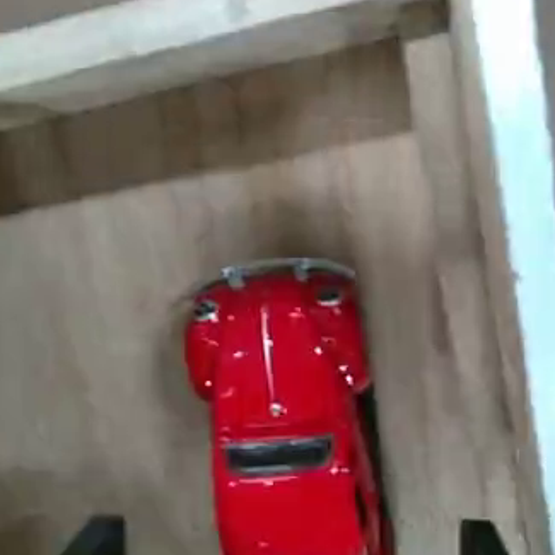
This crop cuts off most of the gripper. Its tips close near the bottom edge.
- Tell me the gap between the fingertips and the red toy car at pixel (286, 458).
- 19 mm
